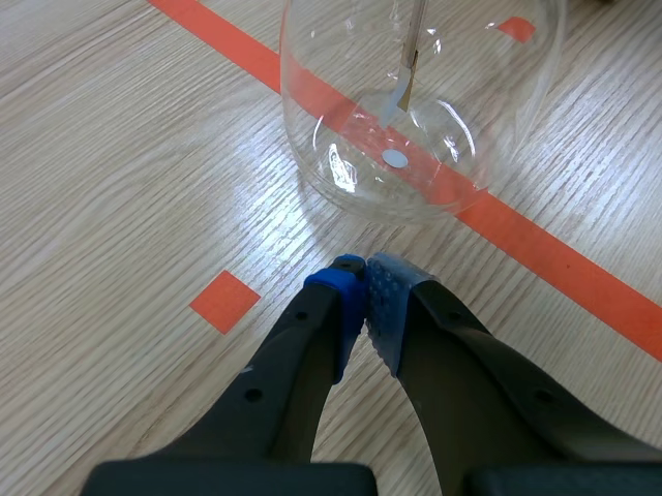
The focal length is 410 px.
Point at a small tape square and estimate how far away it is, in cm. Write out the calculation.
Position in the image: (226, 300)
Endpoints: (206, 321), (242, 283)
Size in the image = √((242 - 206)² + (321 - 283)²) = 52 px
Physical size ≈ 2.0 cm
Depth = focal length × physical size / size in the image = 410 × 2.0 / 52 = 15.8 cm
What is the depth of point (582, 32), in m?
0.22
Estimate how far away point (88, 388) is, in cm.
14.5
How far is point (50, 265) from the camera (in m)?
0.17
